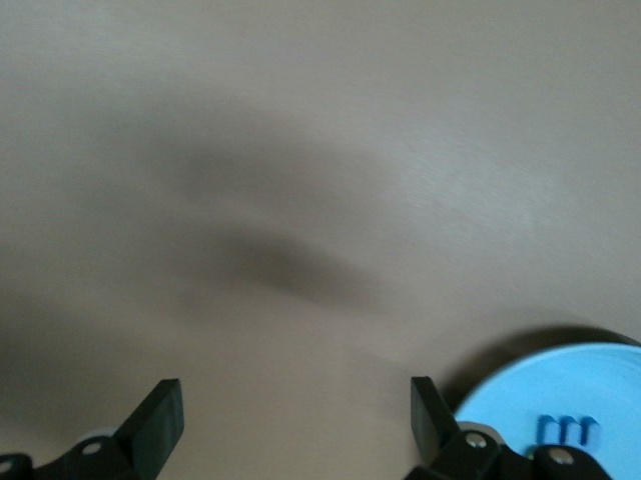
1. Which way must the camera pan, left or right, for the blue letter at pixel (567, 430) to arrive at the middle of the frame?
right
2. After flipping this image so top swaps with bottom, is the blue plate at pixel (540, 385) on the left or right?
right
